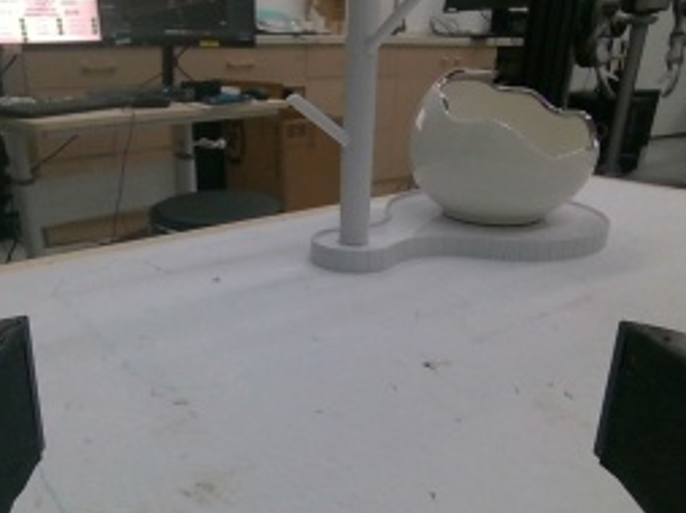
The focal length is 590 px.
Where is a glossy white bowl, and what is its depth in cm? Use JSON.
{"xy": [503, 149], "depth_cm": 39.4}
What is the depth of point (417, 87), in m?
3.05
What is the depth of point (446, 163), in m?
0.42
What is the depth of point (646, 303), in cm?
33.7
